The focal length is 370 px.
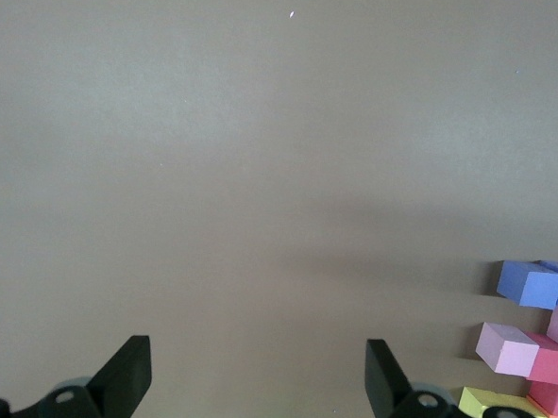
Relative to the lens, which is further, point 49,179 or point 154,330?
point 154,330

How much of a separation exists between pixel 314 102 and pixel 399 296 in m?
0.360

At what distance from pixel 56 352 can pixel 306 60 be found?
0.662 metres

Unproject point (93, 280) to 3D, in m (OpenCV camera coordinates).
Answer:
(-0.319, 0.124, 0.626)

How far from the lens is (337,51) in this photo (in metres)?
0.565

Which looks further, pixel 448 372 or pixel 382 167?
pixel 448 372

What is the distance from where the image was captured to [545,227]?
613 mm

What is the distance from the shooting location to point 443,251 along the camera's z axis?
24.35 inches

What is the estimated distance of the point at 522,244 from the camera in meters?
0.618

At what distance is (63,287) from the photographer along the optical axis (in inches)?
24.70

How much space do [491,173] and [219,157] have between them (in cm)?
44.5

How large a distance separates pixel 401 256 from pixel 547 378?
31.6cm

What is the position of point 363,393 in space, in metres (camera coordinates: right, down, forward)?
(0.157, 0.343, 0.663)

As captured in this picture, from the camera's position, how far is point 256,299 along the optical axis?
63.2 centimetres

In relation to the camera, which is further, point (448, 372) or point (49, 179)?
point (448, 372)

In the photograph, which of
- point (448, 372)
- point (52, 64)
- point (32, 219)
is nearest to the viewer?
point (52, 64)

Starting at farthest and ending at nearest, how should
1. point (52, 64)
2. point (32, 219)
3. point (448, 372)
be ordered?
point (448, 372) → point (32, 219) → point (52, 64)

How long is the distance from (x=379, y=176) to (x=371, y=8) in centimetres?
25.5

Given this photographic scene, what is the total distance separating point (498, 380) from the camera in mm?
661

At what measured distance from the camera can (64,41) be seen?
56.1 cm

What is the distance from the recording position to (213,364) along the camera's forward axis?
65.3 centimetres

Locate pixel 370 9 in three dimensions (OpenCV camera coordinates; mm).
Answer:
(138, -300, 555)

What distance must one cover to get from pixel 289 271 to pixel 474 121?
0.386 m
